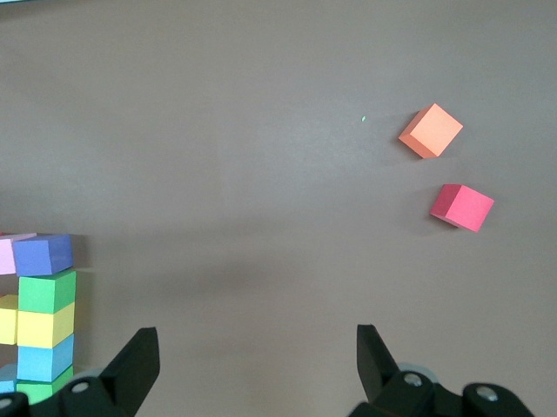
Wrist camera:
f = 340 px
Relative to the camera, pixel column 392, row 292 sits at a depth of 62.2 cm.
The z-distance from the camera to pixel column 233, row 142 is 59.7 cm.
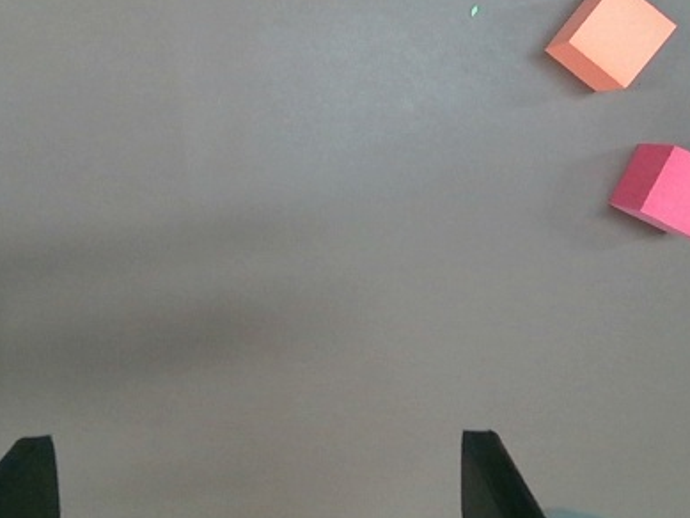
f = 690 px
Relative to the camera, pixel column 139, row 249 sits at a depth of 60.7 cm.
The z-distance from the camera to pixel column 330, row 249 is 61.6 cm.
